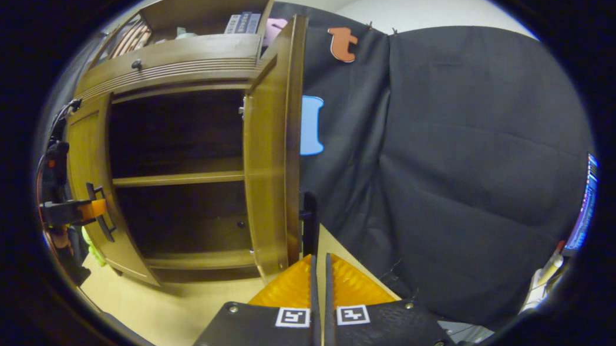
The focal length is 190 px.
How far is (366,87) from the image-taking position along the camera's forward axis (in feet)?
3.02

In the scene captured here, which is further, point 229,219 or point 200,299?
point 229,219

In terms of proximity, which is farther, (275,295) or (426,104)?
(426,104)

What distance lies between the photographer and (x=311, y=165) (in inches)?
37.03

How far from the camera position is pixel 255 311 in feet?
0.20

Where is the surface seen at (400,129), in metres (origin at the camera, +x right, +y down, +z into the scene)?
(0.484, -0.261, 0.883)

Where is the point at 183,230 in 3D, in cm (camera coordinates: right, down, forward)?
(-47.1, 24.0, 56.6)

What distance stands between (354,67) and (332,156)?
613mm

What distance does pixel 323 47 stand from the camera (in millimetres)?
810

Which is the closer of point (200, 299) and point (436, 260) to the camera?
point (200, 299)

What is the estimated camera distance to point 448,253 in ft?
1.92

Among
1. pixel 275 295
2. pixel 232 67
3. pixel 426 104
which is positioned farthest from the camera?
pixel 426 104

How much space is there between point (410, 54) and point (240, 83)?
0.99 metres

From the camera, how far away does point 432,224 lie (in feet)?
2.28

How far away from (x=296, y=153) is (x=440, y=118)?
84.8cm

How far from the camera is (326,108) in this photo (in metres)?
0.90

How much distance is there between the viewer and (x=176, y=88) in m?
0.28

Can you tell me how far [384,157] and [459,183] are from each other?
0.46m

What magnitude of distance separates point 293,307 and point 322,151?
0.89 metres

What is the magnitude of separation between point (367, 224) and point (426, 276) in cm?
53.6

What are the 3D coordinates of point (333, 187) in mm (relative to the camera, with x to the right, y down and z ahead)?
(138, 90, 994)

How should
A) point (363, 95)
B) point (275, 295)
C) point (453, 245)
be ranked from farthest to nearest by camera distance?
point (363, 95), point (453, 245), point (275, 295)

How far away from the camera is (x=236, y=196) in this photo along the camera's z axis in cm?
74.2
